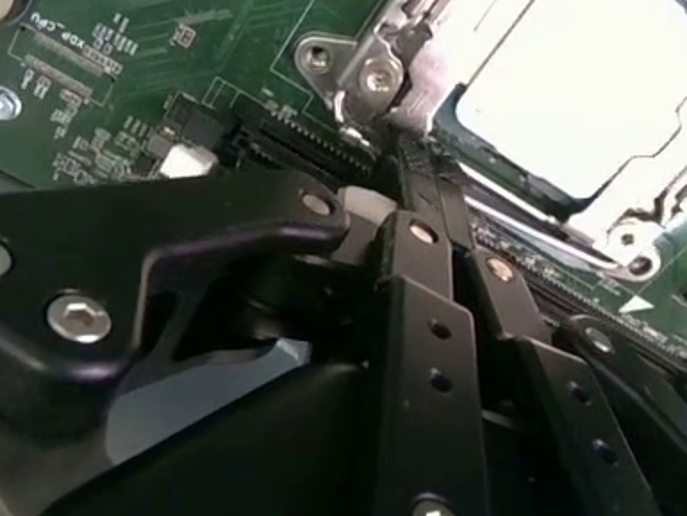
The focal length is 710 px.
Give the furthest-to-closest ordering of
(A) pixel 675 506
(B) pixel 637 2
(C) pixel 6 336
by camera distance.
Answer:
1. (B) pixel 637 2
2. (A) pixel 675 506
3. (C) pixel 6 336

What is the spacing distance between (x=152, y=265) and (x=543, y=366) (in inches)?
2.05

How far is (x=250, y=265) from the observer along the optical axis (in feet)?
0.344

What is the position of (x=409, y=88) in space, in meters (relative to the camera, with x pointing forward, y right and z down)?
(0.143, 0.014, -0.035)

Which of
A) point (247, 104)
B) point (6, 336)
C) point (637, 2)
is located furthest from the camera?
point (247, 104)

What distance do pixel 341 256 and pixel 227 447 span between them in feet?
0.149

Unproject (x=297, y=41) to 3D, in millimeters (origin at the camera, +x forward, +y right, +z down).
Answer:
(145, -10, -45)

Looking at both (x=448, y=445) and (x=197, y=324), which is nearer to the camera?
(x=448, y=445)

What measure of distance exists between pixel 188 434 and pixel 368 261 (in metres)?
0.049

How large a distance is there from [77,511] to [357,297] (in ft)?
0.190

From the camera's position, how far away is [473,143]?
0.152 meters

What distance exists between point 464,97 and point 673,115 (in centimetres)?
4.5

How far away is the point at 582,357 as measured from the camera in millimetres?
112

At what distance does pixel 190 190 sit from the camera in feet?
0.323

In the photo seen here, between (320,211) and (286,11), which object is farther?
(286,11)

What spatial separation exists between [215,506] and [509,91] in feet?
0.346

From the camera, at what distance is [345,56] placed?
14.5cm

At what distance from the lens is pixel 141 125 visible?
0.513 feet

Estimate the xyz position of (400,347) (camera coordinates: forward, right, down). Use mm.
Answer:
(85, 7, 11)

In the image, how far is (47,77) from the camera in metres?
0.151

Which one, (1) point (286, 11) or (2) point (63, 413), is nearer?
(2) point (63, 413)

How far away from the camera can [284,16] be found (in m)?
0.143

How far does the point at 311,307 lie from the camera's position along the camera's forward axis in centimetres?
11.0
